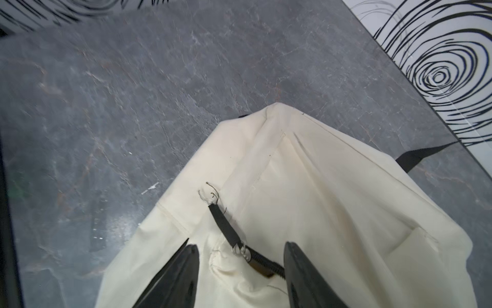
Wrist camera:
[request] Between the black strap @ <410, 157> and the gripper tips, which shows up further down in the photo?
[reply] The gripper tips
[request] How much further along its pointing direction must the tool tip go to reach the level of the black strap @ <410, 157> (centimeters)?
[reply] Approx. 21.7 cm
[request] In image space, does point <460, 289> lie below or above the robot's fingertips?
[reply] Below
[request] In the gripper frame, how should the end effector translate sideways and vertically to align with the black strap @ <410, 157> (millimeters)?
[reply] 308 mm to the right; 59 mm down
